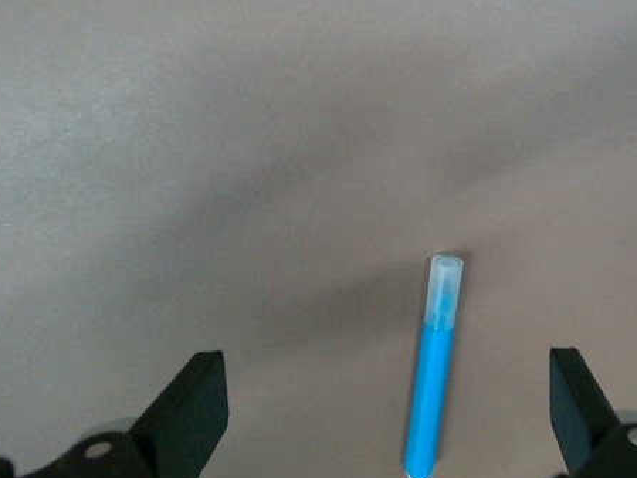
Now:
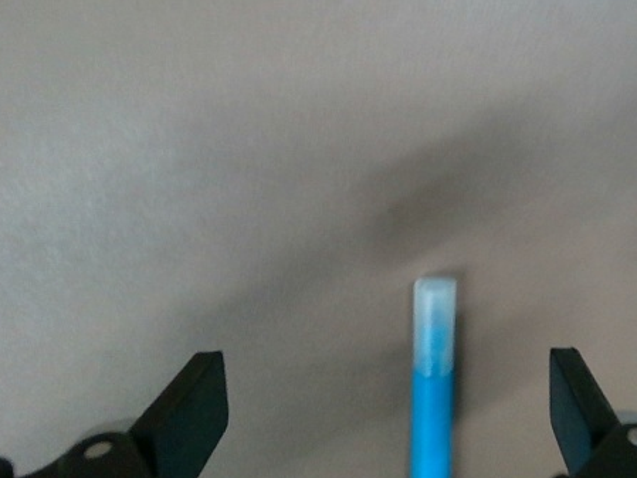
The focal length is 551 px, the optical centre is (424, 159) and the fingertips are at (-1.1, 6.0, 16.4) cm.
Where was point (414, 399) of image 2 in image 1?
[422, 345]
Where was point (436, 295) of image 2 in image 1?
[447, 269]
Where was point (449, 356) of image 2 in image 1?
[453, 315]
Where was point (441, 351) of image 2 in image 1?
[449, 311]
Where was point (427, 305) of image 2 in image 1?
[440, 276]
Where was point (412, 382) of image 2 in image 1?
[421, 331]
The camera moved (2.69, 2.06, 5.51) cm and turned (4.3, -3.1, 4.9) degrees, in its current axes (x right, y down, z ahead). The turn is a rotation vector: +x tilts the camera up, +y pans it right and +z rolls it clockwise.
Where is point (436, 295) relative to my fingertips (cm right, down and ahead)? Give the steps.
Same point in image 1: (447, 269)
Lens distortion: small
Corrected for the turn = (447, 269) rotated by (-4.3, 3.1, -4.9) degrees = (489, 310)
Disparity in x = 489 − 436 = 53 px
Pixels from centre = 489 − 424 = 65 px
Depth = (focal length × move right − pixels from centre × move ahead) ÷ disparity = (551 × 2.69 − 65 × 5.51) ÷ 53 = (1482.19 − 358.15) ÷ 53 = 1124.04 ÷ 53 = 21.2 cm
Right of the camera = (x − centre x) × depth ÷ focal length = (436 − 424) × 21.2 ÷ 551 = 0.5 cm
Down from the camera = (y − centre y) × depth ÷ focal length = (295 − 159) × 21.2 ÷ 551 = 5.2 cm
From the fingertips = (right, down, depth) − fingertips = (0.5, 5.2, 21.2) − (-1.1, 6.0, 16.4) = (1.6, -0.8, 4.8) cm
If I closed now, would that point be between the fingertips? no
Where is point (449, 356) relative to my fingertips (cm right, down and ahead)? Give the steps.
Same point in image 1: (453, 315)
Lens distortion: small
Corrected for the turn = (453, 315) rotated by (-4.3, 3.1, -4.9) degrees = (500, 357)
Disparity in x = 500 − 449 = 51 px
Pixels from centre = 500 − 424 = 76 px
Depth = (focal length × move right − pixels from centre × move ahead) ÷ disparity = (551 × 2.69 − 76 × 5.51) ÷ 51 = (1482.19 − 418.76) ÷ 51 = 1063.43 ÷ 51 = 20.9 cm
Right of the camera = (x − centre x) × depth ÷ focal length = (449 − 424) × 20.9 ÷ 551 = 0.9 cm
Down from the camera = (y − centre y) × depth ÷ focal length = (356 − 159) × 20.9 ÷ 551 = 7.5 cm
From the fingertips = (right, down, depth) − fingertips = (0.9, 7.5, 20.9) − (-1.1, 6.0, 16.4) = (2.0, 1.5, 4.5) cm
If I closed now, would that point be between the fingertips? no
